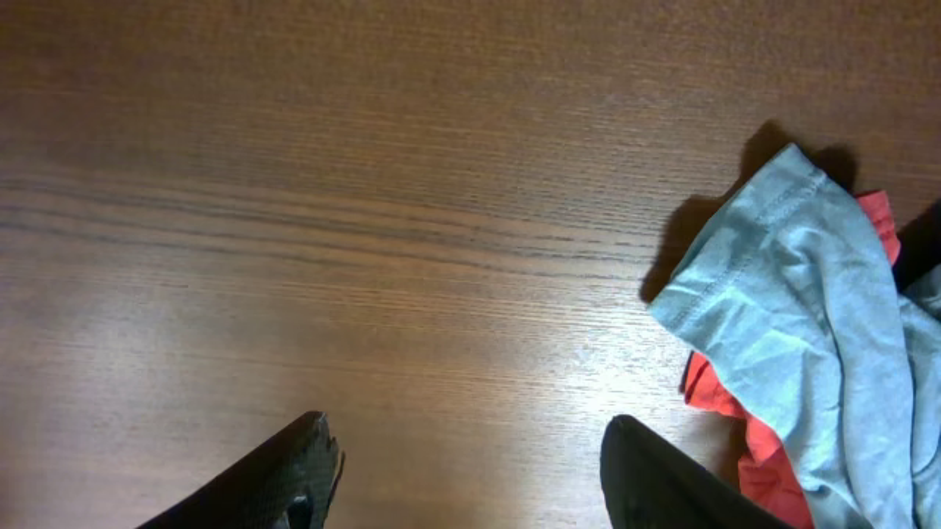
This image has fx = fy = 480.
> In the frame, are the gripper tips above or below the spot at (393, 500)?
above
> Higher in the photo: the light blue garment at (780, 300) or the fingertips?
the light blue garment at (780, 300)
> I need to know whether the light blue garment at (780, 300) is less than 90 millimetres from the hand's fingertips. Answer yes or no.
no
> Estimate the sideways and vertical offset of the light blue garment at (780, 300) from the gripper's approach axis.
142 millimetres right and 34 millimetres down
